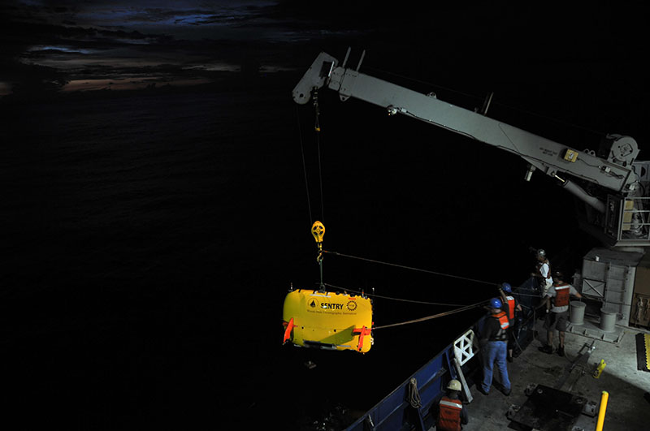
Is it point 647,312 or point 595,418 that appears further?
point 647,312

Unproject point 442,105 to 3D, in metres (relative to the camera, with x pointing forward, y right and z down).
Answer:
(12.05, 2.97, -2.77)

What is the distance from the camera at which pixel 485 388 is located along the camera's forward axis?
8.92 meters

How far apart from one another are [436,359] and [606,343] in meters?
4.37

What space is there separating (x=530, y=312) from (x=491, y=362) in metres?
3.28

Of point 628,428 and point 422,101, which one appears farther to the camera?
point 422,101

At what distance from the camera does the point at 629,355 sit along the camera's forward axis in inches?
397

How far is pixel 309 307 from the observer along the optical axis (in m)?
10.1

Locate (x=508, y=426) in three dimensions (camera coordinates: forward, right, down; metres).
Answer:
(8.08, 3.11, 3.58)

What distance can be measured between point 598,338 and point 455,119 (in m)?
6.12

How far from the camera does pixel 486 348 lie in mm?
8820

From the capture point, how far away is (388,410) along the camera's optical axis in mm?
8297

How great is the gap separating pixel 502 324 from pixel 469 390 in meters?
1.40

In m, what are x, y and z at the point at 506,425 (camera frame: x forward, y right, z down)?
(8.11, 3.09, 3.58)

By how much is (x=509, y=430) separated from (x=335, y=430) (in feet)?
27.0

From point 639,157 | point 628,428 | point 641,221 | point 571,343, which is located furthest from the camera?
point 639,157

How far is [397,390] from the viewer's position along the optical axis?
835 cm

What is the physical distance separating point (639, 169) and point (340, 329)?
1003 cm

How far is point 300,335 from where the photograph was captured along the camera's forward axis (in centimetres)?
1027

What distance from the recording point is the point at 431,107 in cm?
1210

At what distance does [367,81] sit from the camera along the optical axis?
1200cm

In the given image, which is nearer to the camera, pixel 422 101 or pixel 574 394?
pixel 574 394

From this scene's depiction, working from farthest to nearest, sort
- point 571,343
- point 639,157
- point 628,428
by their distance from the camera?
point 639,157, point 571,343, point 628,428
